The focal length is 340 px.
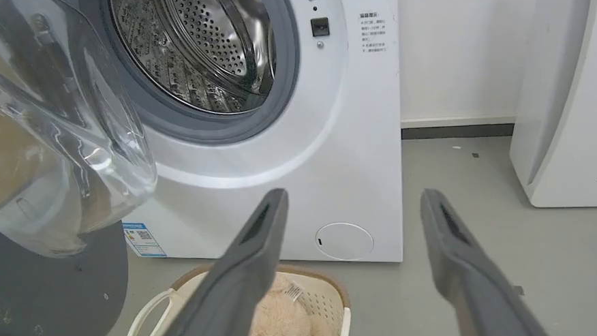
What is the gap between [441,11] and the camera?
79.7cm

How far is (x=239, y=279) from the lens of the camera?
0.270ft

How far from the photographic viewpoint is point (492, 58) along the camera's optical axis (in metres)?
0.828

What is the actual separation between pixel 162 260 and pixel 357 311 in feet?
1.611

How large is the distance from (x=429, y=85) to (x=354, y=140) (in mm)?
535

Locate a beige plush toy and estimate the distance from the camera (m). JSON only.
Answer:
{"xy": [274, 332], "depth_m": 0.498}

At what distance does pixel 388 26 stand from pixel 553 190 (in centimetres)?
55.8

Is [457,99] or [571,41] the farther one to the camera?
[457,99]

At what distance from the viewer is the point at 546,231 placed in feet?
2.147

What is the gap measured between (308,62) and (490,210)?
0.573m

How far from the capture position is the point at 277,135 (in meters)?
0.549

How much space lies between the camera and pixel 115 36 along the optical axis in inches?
23.16

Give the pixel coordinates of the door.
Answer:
(16, 245)

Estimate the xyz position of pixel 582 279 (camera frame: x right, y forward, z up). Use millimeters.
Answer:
(531, 550, -209)

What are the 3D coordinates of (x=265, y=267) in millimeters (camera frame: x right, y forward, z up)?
(-9, 91, -27)

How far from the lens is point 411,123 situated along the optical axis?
0.981m

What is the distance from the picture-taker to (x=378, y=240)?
2.030ft

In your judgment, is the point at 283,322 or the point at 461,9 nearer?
the point at 283,322

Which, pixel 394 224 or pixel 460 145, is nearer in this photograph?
pixel 394 224
